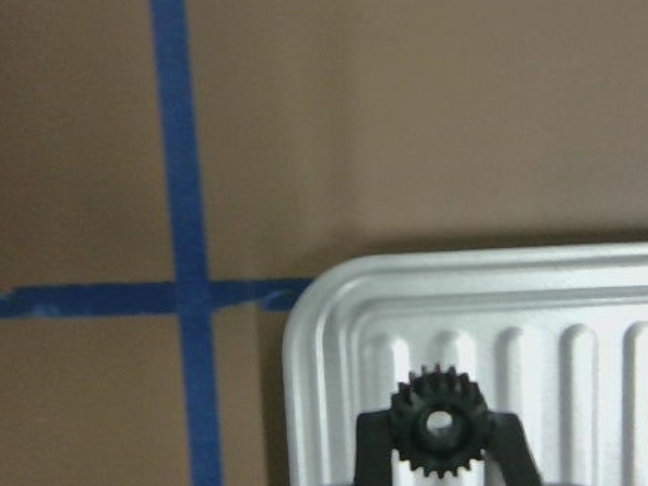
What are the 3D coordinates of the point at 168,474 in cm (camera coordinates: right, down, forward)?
(-4.7, 7.1, 22.0)

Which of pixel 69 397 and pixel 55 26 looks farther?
pixel 69 397

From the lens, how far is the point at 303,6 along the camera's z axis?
0.19 m

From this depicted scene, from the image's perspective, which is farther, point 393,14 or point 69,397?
point 69,397

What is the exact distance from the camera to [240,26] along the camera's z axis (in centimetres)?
19.4

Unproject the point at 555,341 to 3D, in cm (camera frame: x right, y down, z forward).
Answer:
(7.0, 3.0, 20.4)

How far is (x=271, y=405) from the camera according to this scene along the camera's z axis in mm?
214

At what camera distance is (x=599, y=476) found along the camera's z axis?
0.694ft

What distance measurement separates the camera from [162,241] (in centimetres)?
20.6

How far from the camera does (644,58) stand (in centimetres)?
19.2

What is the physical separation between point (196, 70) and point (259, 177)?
3.5 centimetres

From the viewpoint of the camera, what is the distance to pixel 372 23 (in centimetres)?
19.3

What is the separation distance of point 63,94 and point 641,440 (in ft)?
0.66

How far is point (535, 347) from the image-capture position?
0.672 feet

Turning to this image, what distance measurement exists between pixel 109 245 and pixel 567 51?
0.14 meters

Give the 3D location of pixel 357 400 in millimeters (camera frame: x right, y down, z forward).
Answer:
(10, 47, 208)

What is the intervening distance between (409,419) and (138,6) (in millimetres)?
133

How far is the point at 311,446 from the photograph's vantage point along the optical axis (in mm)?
209
